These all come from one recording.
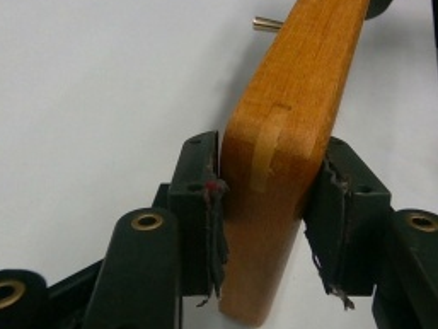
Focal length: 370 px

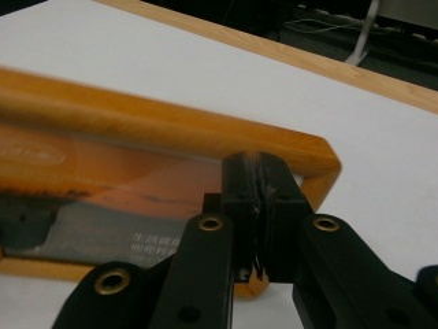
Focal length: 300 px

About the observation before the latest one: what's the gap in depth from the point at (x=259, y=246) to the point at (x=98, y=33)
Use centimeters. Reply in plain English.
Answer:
About 19.6 cm further away.
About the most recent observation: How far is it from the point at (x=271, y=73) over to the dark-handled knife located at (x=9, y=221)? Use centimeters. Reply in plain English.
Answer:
~34.5 cm
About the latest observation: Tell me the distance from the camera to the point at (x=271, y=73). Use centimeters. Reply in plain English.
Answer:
About 39.7 cm from the camera.
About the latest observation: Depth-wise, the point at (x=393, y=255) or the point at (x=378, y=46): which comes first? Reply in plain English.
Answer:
The point at (x=393, y=255) is in front.
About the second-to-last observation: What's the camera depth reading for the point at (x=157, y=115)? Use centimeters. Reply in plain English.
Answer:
Maybe 24.6 cm.
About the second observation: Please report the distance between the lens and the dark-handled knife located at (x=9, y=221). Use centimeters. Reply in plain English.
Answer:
Approximately 13.0 cm.
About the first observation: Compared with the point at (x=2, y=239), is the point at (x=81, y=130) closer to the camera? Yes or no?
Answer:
No.
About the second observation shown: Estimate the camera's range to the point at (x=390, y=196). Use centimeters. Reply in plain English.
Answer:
Depth: 26.2 cm.
